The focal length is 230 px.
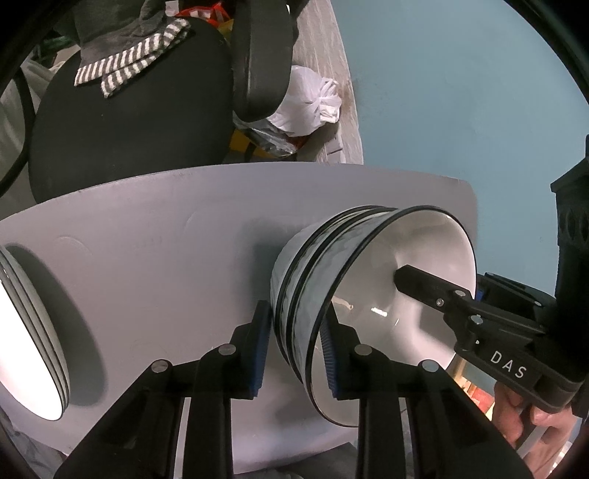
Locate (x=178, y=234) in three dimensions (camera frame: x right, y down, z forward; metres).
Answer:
(-0.075, -0.010, 0.137)

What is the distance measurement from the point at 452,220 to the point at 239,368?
11.7cm

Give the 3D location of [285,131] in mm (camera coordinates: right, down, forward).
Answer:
(-16, -308, 536)

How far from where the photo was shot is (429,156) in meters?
0.317

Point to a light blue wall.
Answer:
[459, 92]

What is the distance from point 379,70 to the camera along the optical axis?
0.347 meters

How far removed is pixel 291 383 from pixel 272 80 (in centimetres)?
30.8

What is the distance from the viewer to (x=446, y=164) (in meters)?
0.287

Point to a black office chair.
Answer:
(140, 111)

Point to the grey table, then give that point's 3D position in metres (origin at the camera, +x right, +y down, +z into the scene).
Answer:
[165, 240], at (-0.084, -0.006, 0.134)

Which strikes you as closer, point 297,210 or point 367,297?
point 367,297

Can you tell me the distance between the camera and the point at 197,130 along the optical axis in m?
0.314

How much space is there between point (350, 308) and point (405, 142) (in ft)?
1.222

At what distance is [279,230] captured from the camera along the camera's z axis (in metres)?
0.160

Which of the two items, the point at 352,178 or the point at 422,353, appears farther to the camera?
the point at 352,178

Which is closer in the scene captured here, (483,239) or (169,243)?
(169,243)

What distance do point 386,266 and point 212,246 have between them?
0.382 ft

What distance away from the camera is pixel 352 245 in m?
0.075

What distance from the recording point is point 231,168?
0.141 m

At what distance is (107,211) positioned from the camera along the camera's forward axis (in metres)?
0.115
